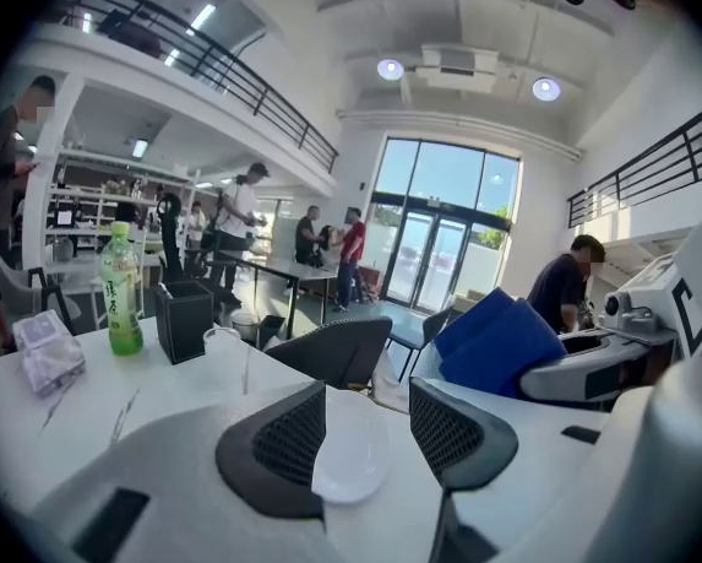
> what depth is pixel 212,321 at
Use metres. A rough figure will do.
0.3 m
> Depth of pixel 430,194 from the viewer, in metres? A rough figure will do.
4.1 m
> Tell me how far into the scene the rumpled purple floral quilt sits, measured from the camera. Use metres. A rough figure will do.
This photo doesn't show any rumpled purple floral quilt.
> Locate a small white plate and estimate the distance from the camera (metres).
352,453, 0.2 m
